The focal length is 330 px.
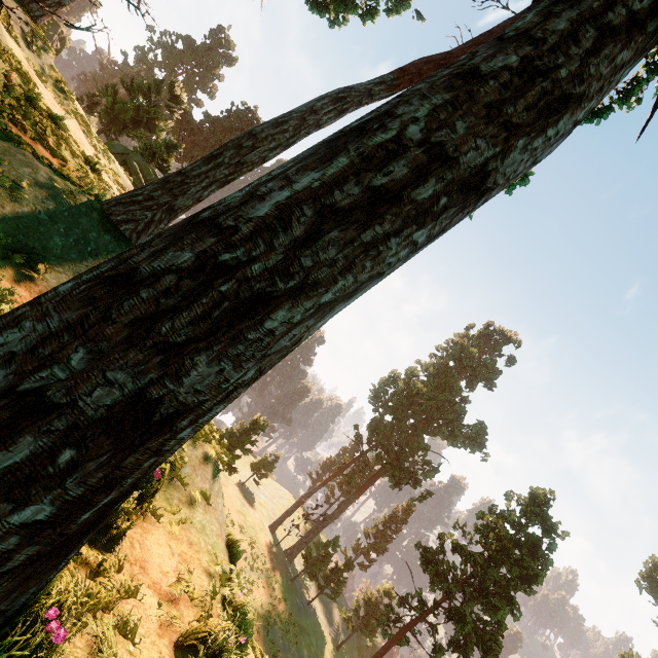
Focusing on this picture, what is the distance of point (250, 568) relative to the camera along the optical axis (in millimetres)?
29594

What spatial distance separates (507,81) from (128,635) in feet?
15.6

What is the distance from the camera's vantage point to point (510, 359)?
4497 cm

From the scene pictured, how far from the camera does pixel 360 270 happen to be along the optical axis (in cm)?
206

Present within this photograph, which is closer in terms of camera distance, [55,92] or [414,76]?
[414,76]

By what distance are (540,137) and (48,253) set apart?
258 inches

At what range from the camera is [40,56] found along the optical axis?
38.8 ft

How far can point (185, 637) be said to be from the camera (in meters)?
2.75

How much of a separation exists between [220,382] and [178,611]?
105 inches

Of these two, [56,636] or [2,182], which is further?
[2,182]

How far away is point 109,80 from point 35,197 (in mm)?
81646

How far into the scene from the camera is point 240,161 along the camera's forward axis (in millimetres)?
7309

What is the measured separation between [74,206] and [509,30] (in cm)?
681

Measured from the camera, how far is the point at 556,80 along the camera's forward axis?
2.24m

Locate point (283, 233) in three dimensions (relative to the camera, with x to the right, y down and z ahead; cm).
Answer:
(-25, -51, 178)

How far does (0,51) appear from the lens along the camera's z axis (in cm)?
809

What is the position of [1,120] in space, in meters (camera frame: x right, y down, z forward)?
(-6.47, -4.12, 6.50)

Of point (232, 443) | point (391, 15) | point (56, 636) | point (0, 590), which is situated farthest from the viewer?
point (232, 443)

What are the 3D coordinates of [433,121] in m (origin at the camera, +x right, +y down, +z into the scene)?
(0.64, -1.27, 2.02)

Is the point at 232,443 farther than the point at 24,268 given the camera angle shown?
Yes

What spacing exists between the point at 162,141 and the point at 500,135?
29.3m

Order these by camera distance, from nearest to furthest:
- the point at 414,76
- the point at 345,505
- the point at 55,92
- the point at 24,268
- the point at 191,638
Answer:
the point at 191,638 < the point at 24,268 < the point at 414,76 < the point at 55,92 < the point at 345,505

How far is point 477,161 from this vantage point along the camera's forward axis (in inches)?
84.5
